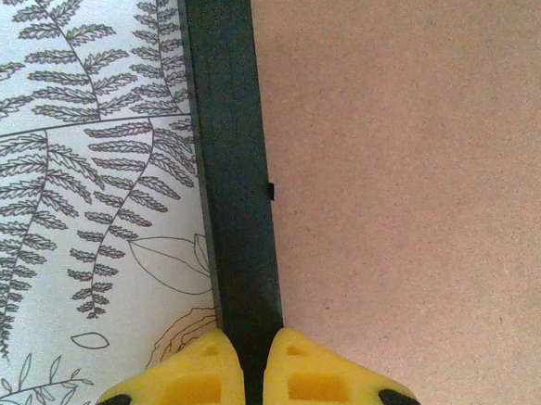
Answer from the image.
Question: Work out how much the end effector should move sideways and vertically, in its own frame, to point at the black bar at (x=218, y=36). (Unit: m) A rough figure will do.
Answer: left by 0.01 m, up by 0.07 m

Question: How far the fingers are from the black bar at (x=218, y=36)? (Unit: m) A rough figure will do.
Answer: 0.08 m

